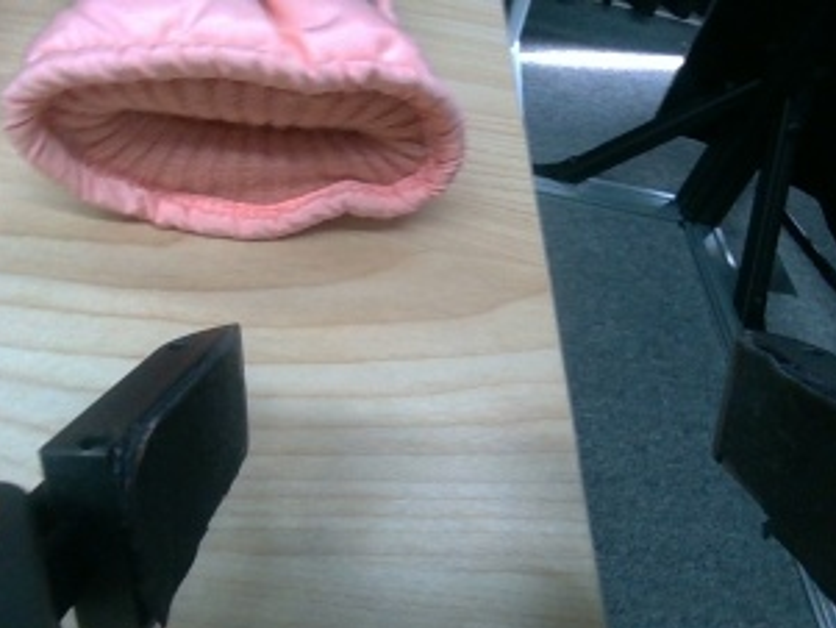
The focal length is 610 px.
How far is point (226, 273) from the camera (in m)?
0.149
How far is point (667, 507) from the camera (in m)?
0.844
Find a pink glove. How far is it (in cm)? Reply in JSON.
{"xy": [240, 118], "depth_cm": 13.5}
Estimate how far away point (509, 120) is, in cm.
22.1
